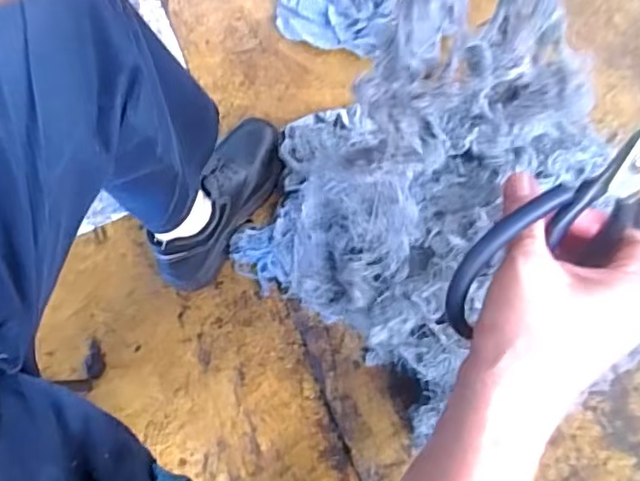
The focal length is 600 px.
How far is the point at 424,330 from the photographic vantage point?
709 millimetres

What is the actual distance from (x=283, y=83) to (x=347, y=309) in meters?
0.39

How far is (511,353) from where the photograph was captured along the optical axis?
253mm

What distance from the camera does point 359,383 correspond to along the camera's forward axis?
0.78 metres

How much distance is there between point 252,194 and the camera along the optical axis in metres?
0.85

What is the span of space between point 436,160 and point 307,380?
0.34m

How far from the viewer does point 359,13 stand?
93.2 centimetres

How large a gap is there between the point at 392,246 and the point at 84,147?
0.36 metres

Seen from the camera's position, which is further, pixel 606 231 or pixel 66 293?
pixel 66 293

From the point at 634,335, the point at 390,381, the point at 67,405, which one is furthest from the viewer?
the point at 390,381

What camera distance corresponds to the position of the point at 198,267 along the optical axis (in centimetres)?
79.8

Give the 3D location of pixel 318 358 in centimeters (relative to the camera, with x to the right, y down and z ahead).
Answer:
(-0.2, 15.5, 79.2)

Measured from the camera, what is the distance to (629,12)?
0.95m

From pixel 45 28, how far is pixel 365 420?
55.9cm

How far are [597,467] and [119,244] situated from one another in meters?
0.71

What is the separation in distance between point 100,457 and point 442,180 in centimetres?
54.0

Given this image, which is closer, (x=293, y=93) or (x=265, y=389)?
(x=265, y=389)

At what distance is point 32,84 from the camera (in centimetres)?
43.8

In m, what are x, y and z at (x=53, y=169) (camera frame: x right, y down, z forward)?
(-0.205, -0.055, 0.470)

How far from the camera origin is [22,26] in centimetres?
41.8

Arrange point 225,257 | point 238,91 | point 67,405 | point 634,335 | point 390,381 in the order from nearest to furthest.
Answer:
point 634,335 → point 67,405 → point 390,381 → point 225,257 → point 238,91

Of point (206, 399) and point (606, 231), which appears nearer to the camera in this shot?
point (606, 231)

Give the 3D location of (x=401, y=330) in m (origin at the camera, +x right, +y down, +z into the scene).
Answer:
(0.098, 0.107, 0.716)
